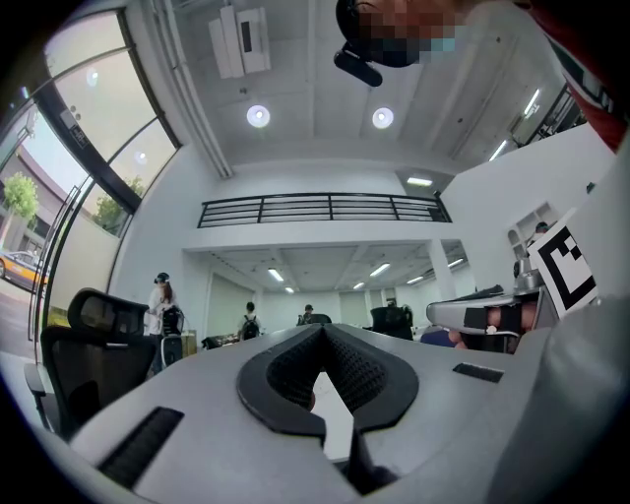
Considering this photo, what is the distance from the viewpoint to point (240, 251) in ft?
10.725

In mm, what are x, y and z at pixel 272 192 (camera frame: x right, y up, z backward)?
(-1136, 1419, -3360)

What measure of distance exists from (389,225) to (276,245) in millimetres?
2165

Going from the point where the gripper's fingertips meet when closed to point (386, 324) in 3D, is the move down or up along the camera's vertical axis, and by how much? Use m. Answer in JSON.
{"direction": "down", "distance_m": 0.431}

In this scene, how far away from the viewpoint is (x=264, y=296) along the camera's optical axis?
274.40 inches

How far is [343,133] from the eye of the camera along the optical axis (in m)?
3.946

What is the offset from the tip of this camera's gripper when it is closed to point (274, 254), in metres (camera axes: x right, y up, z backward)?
(-0.981, -0.019, -3.012)

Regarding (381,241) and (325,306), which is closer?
(381,241)

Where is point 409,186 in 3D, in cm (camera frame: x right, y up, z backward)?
(365.6, 261.4, -519.3)

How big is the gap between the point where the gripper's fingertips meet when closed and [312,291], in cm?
732.1

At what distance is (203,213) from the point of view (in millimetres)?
2942

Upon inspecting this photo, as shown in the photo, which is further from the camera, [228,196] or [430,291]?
[430,291]

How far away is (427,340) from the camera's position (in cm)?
108.9

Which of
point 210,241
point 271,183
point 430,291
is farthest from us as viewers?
point 430,291

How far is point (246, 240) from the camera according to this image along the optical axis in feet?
8.258

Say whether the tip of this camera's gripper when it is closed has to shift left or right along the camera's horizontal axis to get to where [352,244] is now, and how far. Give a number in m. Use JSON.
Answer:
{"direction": "right", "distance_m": 0.620}

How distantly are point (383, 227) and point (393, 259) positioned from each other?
1987 mm

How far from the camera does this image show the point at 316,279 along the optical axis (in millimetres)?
5603

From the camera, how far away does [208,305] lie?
3.042 meters

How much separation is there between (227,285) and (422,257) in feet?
19.959

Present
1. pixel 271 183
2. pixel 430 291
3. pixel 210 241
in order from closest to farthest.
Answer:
pixel 210 241, pixel 271 183, pixel 430 291

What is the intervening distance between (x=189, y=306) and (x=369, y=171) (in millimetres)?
5535

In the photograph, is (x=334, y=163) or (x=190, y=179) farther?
(x=334, y=163)

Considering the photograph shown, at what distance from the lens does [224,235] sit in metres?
2.538

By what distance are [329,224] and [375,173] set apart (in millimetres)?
2447

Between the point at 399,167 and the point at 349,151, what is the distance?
1560 mm

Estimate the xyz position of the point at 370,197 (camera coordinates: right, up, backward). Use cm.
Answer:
(120.7, 126.9, -328.9)
